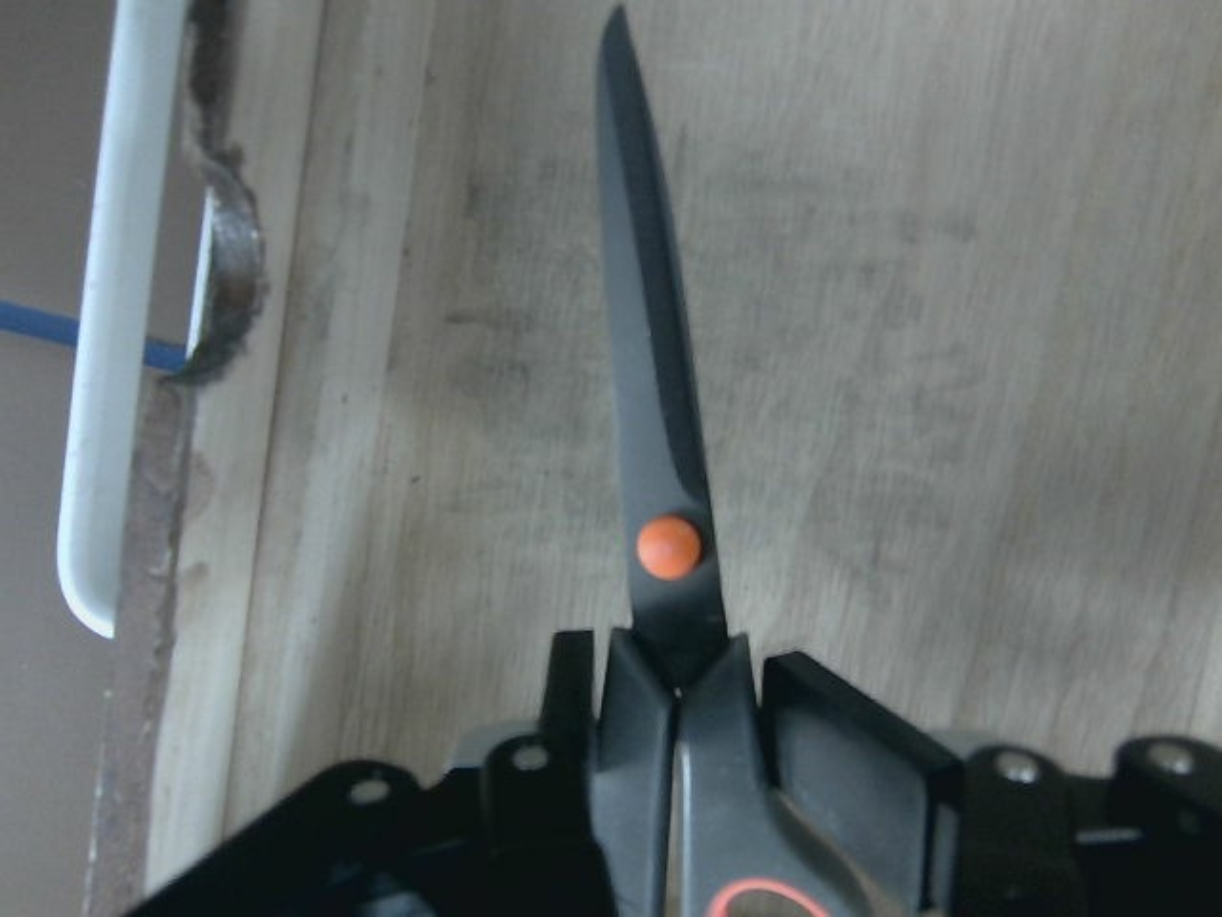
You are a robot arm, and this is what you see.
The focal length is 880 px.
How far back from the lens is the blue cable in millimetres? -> 311 mm.
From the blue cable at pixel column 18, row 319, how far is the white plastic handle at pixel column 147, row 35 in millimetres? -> 175 mm.
